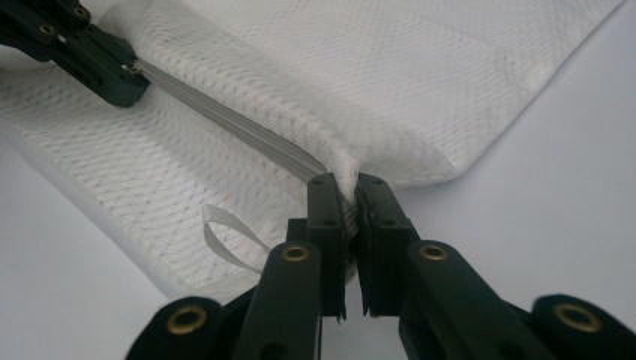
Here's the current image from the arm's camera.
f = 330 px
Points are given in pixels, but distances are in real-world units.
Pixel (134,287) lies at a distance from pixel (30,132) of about 12 centimeters.
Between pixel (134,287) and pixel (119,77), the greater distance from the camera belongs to pixel (119,77).
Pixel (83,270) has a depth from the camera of 16 centimeters.
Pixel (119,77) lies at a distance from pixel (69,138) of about 5 centimeters.
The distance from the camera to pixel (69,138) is 19 centimeters.
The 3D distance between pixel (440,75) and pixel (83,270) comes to 25 centimeters.
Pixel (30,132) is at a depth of 20 centimeters.
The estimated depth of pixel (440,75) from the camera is 23 centimeters.
